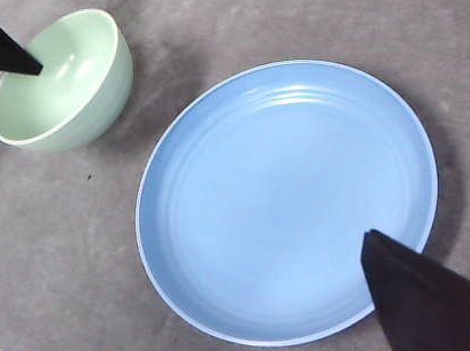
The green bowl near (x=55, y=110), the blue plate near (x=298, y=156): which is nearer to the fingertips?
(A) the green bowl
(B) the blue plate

B

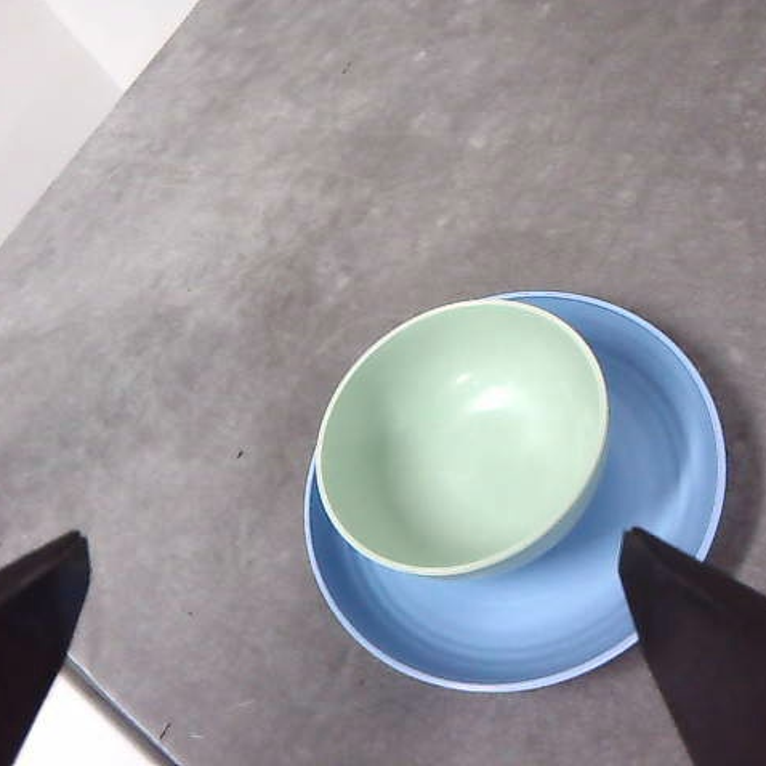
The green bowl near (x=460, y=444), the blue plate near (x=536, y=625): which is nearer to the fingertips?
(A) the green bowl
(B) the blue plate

B

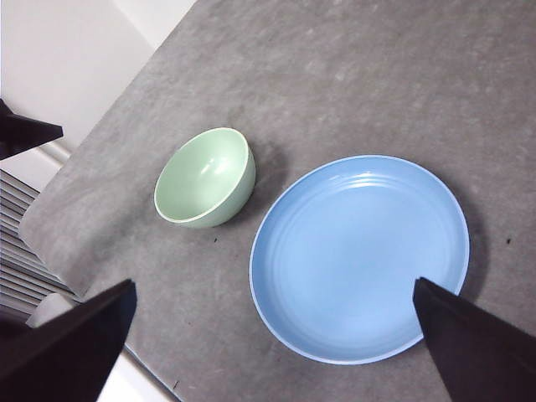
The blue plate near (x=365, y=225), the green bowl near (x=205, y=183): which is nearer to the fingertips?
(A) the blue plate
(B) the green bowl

A

